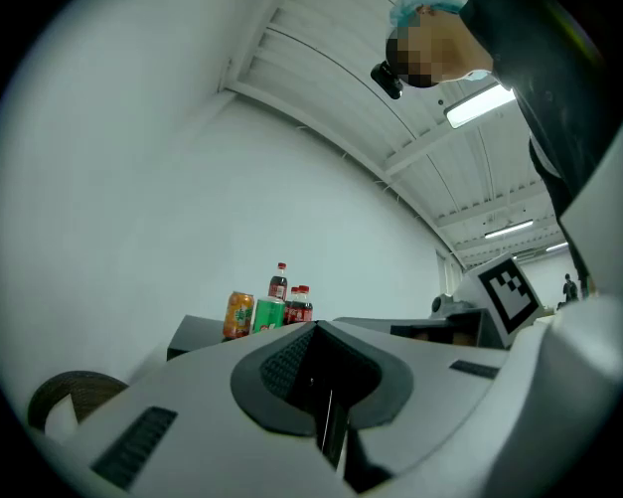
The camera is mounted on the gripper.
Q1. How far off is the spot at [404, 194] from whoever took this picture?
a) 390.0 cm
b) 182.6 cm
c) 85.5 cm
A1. b) 182.6 cm

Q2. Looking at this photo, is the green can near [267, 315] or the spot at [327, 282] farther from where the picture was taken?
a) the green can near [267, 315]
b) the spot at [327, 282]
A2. b) the spot at [327, 282]

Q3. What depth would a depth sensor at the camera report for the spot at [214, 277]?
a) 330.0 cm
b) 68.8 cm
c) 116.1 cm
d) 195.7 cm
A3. b) 68.8 cm

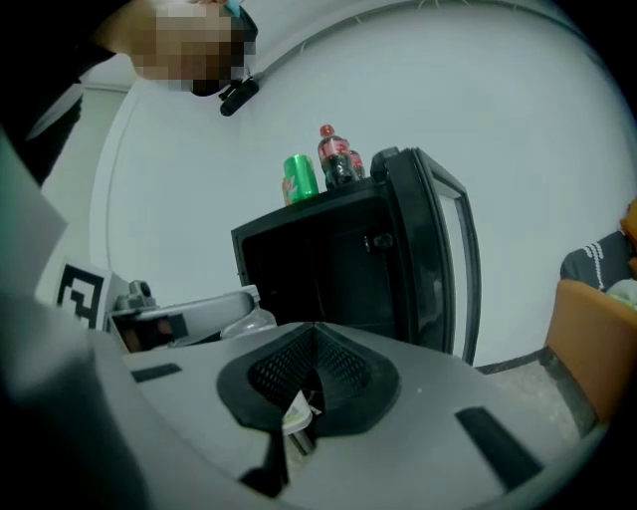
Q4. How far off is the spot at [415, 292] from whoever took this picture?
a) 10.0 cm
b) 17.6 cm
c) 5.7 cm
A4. b) 17.6 cm

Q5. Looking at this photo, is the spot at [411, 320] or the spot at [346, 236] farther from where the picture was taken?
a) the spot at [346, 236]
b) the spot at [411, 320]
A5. a) the spot at [346, 236]

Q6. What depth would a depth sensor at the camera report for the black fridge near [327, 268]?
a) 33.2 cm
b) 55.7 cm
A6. b) 55.7 cm

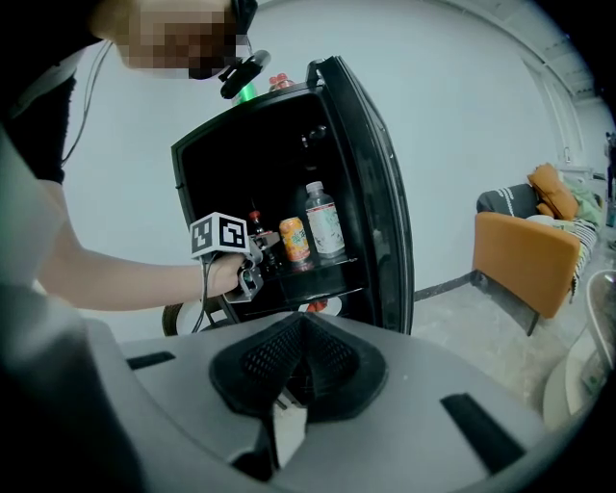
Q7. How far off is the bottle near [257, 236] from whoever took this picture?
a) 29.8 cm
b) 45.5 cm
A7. a) 29.8 cm

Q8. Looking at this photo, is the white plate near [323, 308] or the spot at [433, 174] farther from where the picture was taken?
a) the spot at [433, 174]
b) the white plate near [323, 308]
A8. a) the spot at [433, 174]

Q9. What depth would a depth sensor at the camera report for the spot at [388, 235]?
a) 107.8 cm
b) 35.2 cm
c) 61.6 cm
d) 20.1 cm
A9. d) 20.1 cm

